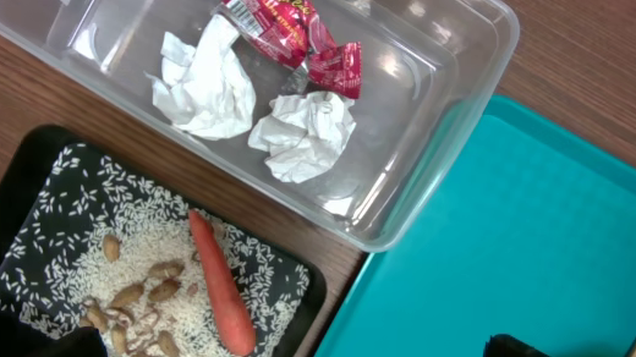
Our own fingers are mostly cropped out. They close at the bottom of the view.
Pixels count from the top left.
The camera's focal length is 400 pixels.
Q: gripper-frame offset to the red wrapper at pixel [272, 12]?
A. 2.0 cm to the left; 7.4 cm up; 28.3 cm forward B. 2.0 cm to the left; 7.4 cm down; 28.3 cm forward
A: A
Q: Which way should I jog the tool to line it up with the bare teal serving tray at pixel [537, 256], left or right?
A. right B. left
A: A
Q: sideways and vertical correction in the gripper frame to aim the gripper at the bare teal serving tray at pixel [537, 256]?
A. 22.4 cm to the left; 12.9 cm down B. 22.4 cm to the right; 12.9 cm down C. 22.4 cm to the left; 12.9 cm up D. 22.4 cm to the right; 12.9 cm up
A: B
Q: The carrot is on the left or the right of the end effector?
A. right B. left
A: B
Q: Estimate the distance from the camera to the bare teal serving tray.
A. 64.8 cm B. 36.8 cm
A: B
